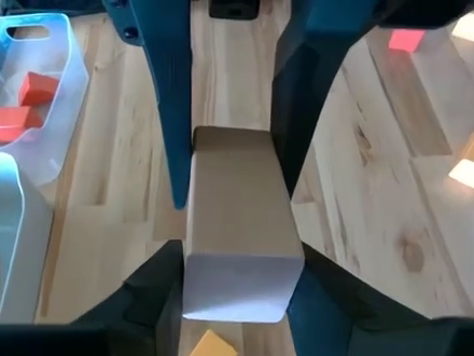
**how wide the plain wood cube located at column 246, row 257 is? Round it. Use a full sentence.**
The real width of the plain wood cube located at column 246, row 257 is roughly 3 cm.

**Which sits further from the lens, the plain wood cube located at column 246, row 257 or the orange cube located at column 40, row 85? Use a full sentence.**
Between the orange cube located at column 40, row 85 and the plain wood cube located at column 246, row 257, the more distant from the lens is the orange cube.

